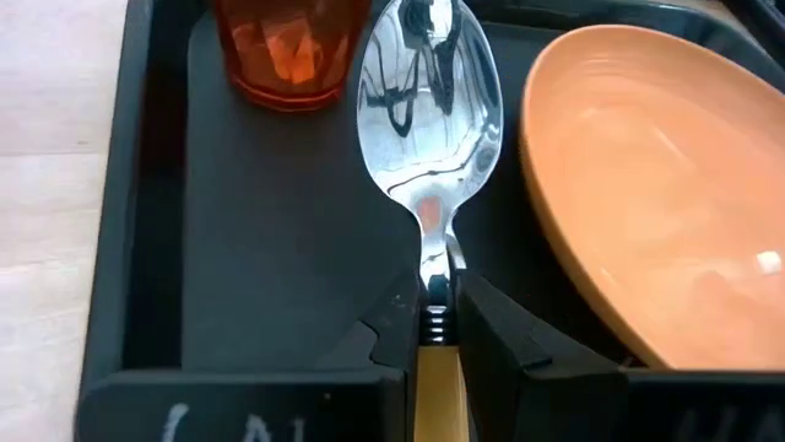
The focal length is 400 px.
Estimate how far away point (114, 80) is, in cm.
18.8
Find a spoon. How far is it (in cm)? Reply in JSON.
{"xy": [429, 96], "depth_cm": 12.1}
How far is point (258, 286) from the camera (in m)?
0.158
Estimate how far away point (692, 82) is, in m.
0.279
